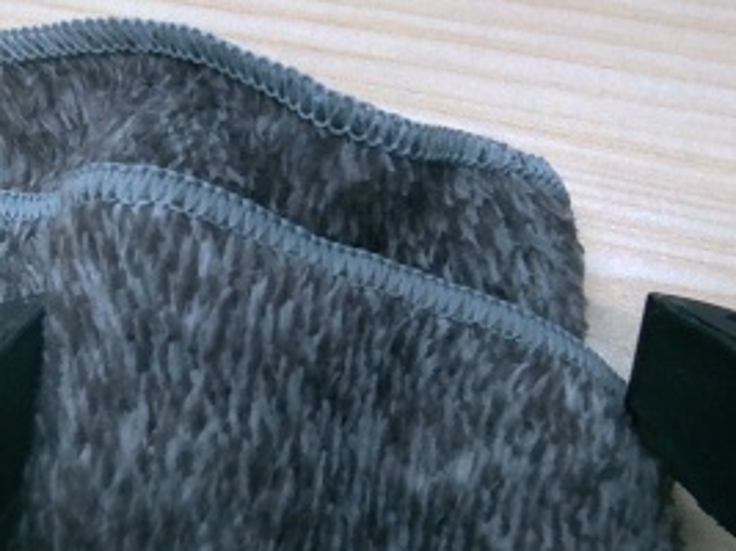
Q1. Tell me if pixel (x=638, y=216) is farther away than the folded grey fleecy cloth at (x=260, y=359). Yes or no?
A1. Yes.

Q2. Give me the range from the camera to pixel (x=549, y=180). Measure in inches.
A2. 3.7

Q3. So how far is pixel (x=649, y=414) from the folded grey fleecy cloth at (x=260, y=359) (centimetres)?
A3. 5.4

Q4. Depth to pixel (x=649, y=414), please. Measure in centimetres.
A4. 8.5

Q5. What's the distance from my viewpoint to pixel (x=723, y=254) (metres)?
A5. 0.121

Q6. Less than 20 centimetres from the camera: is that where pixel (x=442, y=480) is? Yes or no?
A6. Yes.

